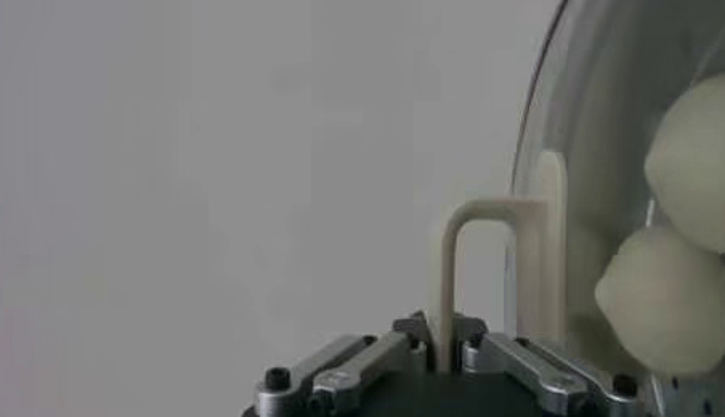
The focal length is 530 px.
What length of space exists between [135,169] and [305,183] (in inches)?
6.33

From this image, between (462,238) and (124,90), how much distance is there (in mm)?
356

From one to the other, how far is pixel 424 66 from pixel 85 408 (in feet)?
1.480

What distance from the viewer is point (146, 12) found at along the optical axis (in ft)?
1.728

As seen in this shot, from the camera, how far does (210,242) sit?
0.518 metres

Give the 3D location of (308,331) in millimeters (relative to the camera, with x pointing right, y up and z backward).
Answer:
(-49, -116, -512)

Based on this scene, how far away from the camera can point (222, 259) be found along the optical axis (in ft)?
1.697

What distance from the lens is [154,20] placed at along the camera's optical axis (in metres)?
0.526

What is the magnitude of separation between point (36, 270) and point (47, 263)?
11mm

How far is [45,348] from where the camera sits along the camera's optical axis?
51.8 centimetres

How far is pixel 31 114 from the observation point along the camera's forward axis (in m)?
0.527

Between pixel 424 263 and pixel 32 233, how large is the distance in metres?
0.367

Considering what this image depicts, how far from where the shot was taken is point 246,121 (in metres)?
0.521

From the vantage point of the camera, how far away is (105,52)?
0.527 m

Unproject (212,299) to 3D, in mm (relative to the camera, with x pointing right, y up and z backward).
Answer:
(-139, -85, -516)

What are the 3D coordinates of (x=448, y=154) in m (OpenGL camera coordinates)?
(0.086, 0.053, -0.515)

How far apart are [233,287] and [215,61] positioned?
0.218 m

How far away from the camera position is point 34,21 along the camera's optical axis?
529 millimetres
